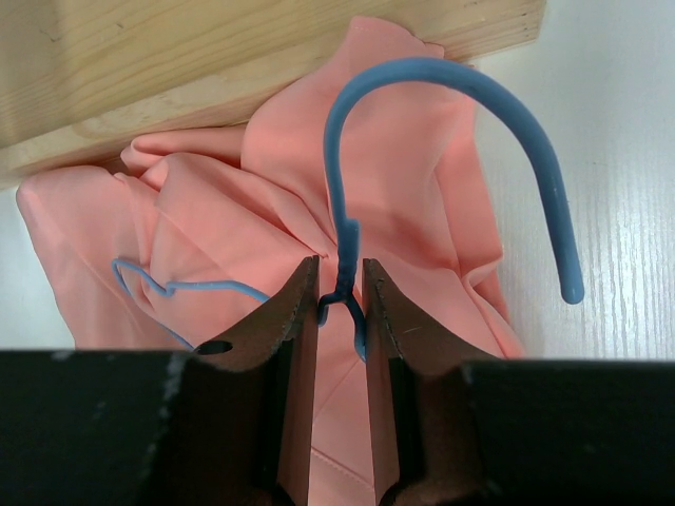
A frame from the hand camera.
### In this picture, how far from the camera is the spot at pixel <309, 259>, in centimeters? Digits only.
13.8

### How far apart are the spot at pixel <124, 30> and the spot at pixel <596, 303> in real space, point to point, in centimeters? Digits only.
37.0

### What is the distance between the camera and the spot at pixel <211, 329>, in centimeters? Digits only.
26.7

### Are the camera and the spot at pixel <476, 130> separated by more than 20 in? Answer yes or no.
no

